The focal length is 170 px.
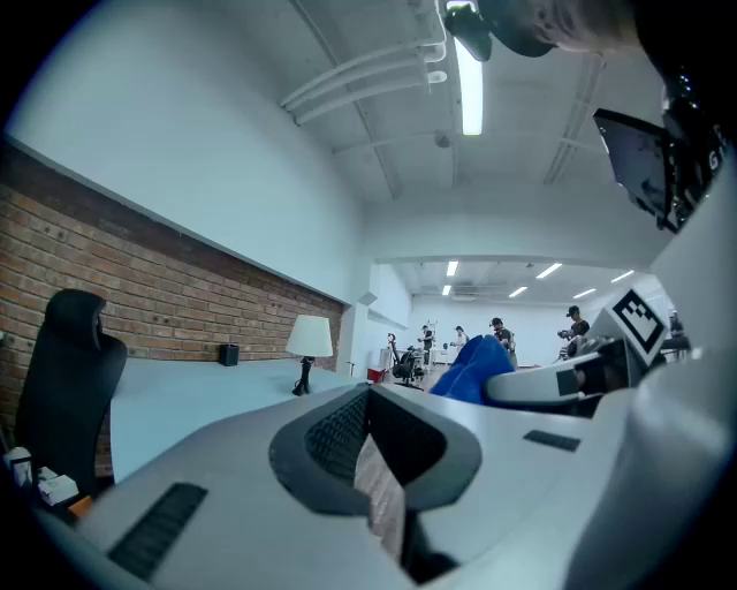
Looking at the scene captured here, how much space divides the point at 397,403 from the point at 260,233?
4.282 ft

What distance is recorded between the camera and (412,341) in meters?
6.011

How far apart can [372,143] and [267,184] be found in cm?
136.4

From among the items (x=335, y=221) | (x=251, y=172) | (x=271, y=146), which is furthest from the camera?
(x=335, y=221)

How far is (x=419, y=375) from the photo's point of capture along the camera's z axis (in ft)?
9.818

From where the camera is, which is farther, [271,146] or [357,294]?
[357,294]

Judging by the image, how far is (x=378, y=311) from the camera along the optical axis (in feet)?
10.871

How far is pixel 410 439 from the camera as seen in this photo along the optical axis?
69 mm

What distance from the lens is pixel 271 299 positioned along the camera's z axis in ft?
4.257

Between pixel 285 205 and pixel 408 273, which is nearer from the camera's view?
pixel 285 205

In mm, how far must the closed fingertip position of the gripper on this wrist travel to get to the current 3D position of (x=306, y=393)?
776

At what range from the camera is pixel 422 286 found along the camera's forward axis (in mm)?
5999

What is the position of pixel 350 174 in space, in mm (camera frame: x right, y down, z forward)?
(-243, -1772, 2205)

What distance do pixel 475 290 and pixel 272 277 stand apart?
6.367 metres

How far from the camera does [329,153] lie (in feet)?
5.639

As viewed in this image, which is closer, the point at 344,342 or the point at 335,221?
the point at 335,221

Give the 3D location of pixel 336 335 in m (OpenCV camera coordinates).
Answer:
(-0.407, 0.519, 2.256)

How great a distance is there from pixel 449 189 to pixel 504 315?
5.218 m

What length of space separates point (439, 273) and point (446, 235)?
10.104ft

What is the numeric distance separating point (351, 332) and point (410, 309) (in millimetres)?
4298

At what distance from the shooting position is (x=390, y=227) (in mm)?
2538

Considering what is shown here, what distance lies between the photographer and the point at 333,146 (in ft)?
5.700

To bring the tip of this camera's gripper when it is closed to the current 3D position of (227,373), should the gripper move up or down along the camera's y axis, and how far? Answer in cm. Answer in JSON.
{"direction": "down", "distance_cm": 35.6}

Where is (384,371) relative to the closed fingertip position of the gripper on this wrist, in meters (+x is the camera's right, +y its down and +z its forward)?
(0.267, 1.195, 2.649)

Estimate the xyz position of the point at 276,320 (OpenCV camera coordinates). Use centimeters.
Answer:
(-75.7, 20.1, 135.2)

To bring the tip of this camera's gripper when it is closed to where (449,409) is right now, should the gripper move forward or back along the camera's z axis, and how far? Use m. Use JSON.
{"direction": "back", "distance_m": 0.038}

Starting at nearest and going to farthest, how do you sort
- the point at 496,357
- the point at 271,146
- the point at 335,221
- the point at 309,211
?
the point at 496,357 → the point at 271,146 → the point at 309,211 → the point at 335,221
